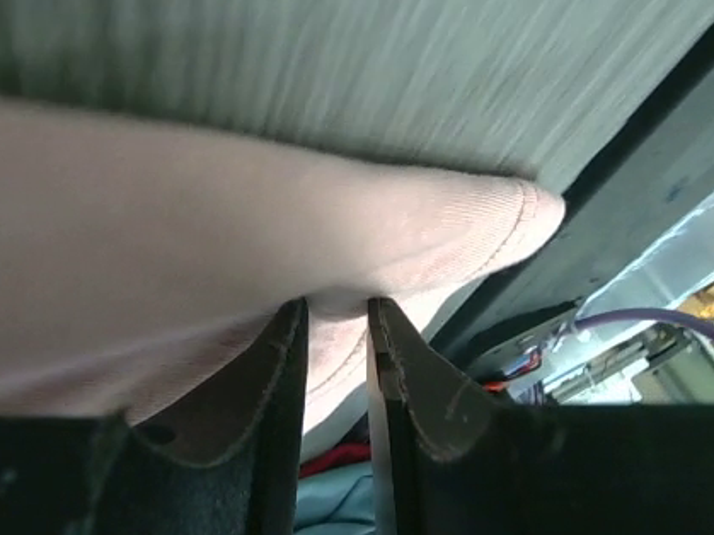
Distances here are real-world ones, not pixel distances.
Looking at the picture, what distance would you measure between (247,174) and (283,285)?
3.9 centimetres

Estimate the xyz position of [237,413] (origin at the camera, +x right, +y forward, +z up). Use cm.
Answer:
(-1.4, 8.2, -1.7)

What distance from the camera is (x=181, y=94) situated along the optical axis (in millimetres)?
76

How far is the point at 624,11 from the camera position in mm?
111

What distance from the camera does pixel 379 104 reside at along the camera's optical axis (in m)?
0.10

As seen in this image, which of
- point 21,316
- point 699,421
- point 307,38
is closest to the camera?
point 699,421

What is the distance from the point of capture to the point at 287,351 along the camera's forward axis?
0.11 metres

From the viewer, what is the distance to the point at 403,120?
10.5cm

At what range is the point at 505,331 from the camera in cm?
31.9

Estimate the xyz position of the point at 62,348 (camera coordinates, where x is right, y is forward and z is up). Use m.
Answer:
(-0.049, 0.112, -0.013)

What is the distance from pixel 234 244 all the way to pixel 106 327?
1.02 inches

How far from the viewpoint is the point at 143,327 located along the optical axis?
0.390 ft

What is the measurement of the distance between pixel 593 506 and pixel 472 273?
0.463ft

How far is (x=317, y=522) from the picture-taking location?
0.38 metres

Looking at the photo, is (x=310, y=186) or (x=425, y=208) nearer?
(x=310, y=186)

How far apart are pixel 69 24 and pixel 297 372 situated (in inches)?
2.68

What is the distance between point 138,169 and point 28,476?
5.7 cm

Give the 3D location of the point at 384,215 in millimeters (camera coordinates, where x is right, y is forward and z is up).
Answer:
(5, 127, 10)

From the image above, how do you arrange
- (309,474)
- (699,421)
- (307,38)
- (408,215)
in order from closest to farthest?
(699,421), (307,38), (408,215), (309,474)

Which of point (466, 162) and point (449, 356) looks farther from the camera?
point (449, 356)

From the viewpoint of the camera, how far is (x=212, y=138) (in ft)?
0.28

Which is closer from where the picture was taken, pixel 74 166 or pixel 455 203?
pixel 74 166

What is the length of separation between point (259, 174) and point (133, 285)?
0.03m
